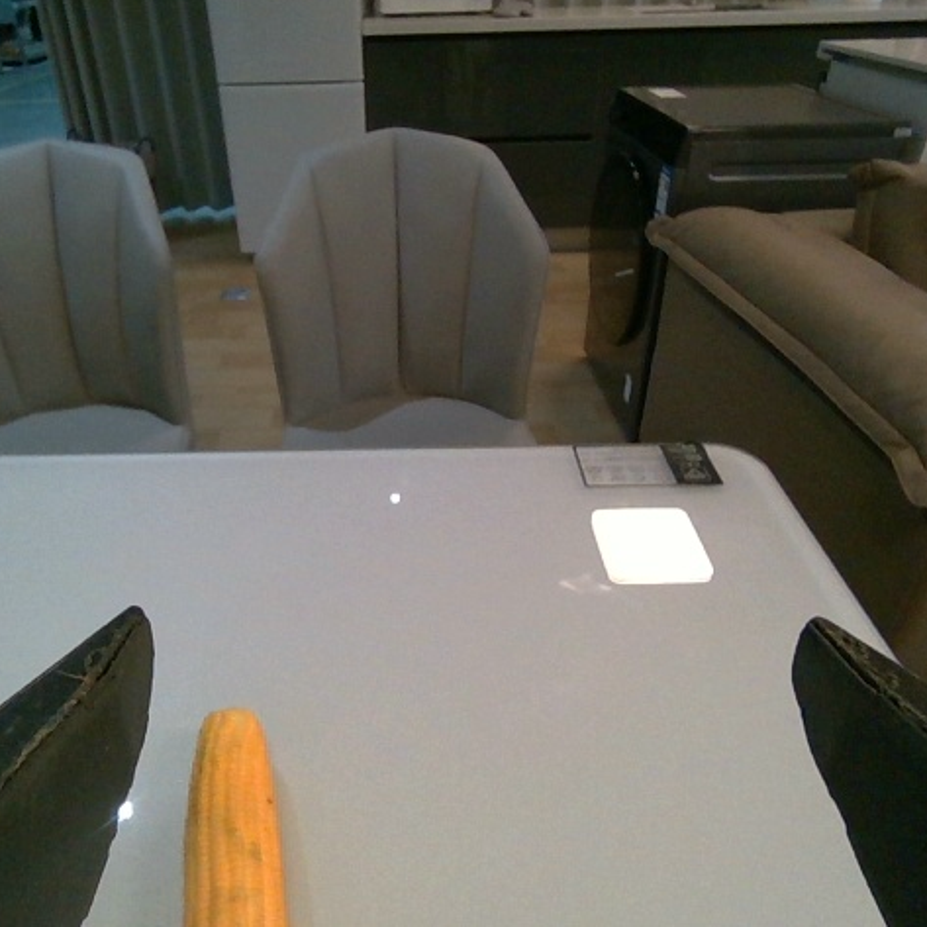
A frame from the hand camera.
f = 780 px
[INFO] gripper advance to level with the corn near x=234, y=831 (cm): 16.9
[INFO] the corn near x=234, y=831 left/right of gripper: left
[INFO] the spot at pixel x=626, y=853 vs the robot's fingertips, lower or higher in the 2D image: lower
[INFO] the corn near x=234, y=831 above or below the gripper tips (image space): below
